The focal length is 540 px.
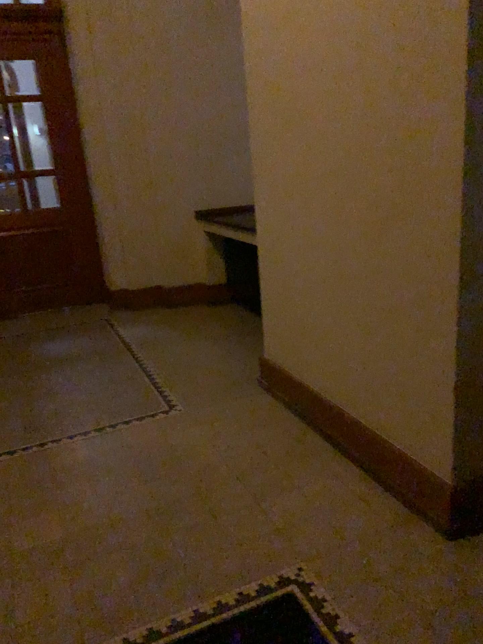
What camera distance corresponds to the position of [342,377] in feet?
8.72

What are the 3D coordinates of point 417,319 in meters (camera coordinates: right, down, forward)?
(0.68, 0.02, 2.05)

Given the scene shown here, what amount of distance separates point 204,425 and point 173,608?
4.24 feet

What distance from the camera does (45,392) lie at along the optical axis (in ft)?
12.0

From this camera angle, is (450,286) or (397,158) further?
(397,158)

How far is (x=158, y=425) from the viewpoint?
3.09 meters

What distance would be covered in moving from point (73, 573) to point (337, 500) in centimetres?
110

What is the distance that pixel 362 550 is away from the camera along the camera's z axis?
2.01 m

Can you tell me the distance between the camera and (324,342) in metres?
2.75

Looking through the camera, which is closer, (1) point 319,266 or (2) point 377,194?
(2) point 377,194

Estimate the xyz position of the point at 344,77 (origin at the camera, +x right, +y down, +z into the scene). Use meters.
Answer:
(0.42, -0.96, 2.18)

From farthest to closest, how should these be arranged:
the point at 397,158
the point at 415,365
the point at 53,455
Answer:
1. the point at 53,455
2. the point at 415,365
3. the point at 397,158

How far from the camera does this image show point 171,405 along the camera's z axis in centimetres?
333

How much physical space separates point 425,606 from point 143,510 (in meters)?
1.19

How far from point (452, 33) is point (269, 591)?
1.92 meters

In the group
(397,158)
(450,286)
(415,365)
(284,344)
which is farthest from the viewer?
(284,344)

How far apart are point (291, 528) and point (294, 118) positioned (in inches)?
74.0

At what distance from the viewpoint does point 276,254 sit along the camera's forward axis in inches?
121

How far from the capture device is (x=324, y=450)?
8.94ft

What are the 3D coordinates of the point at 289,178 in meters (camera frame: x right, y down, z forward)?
(0.25, -0.71, 2.79)

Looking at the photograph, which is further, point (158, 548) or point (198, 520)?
point (198, 520)

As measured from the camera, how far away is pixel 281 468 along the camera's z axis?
2.59m

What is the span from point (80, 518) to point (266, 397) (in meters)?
1.38
